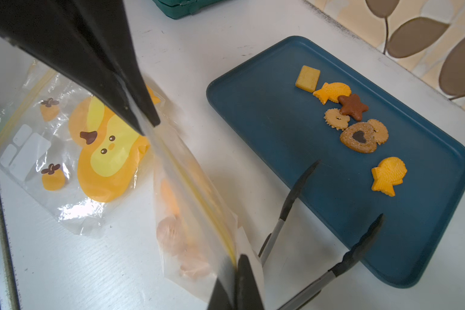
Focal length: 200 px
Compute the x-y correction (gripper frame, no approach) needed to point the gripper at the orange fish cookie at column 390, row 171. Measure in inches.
9.0 in right, 2.6 in down
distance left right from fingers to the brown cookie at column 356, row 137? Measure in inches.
7.7 in right
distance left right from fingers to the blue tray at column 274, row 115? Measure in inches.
2.7 in right
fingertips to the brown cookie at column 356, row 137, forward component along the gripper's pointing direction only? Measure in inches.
about 9.3 in
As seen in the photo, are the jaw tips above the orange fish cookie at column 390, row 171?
no
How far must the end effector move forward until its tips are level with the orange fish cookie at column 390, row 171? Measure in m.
about 0.193 m
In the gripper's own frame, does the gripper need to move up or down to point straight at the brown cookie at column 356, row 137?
down
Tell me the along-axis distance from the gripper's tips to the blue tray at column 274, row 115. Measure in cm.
about 27.3 cm
